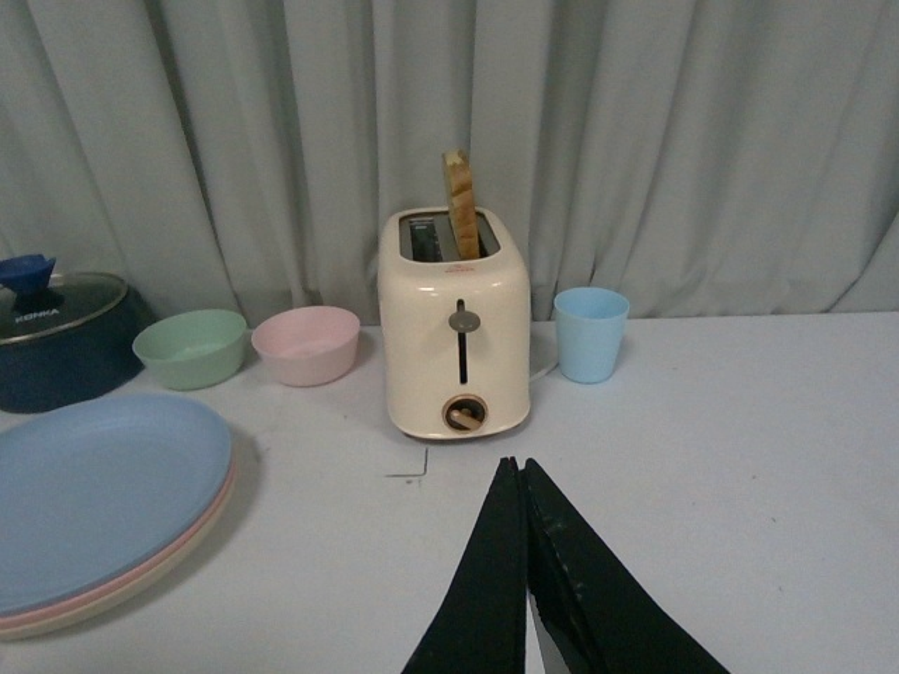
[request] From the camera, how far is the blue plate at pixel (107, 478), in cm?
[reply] It's 47.6cm away.
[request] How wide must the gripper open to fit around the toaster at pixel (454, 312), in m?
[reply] That'd be about 0.123m.
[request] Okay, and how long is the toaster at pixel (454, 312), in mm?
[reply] Around 195mm, longest side.
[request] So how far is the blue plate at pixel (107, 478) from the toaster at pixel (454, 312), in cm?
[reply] roughly 33.1cm
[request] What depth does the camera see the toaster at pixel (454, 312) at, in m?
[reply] 0.439m or so.
